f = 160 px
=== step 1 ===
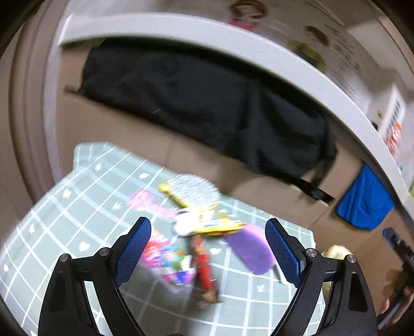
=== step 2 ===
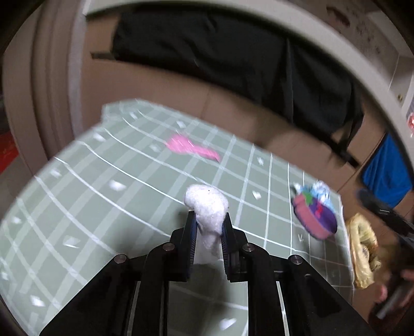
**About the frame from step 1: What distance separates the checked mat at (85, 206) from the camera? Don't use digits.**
two hundred eight millimetres

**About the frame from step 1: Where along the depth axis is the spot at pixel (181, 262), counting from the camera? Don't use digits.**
one hundred eighty-eight millimetres

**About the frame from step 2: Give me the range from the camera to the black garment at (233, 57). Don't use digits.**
two hundred forty millimetres

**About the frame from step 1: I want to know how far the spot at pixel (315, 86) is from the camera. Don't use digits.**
one hundred ninety-eight millimetres

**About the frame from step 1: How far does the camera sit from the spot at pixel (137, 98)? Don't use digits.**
two hundred seventy-five millimetres

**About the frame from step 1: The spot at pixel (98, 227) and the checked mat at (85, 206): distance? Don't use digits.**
forty-eight millimetres

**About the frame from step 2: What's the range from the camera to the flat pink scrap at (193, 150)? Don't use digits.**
two hundred eighty millimetres

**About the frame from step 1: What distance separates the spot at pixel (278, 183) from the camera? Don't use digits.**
three hundred thirty-six millimetres

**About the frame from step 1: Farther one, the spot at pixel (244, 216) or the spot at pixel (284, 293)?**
the spot at pixel (244, 216)

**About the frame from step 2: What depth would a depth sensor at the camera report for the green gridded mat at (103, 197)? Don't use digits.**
one hundred sixty-five millimetres

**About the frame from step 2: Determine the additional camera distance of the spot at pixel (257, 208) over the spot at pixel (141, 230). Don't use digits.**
seventy-six millimetres

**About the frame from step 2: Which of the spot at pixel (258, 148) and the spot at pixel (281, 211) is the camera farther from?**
the spot at pixel (258, 148)

